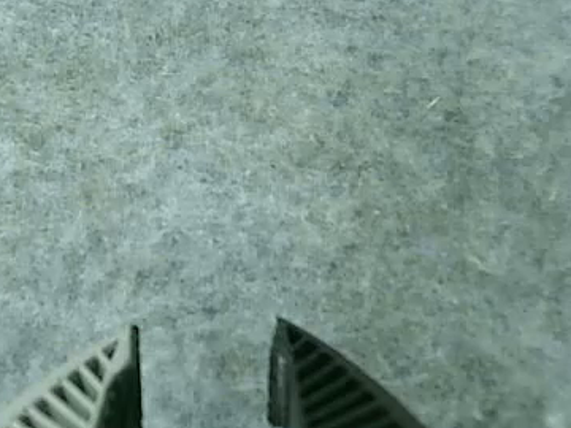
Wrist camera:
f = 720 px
| the point at (8,316) or the point at (61,393) farther away | the point at (8,316) |
| camera range gap the point at (105,321) over the point at (91,411) | 0.071 m |
| the point at (40,400) distance from lens | 0.101 m |
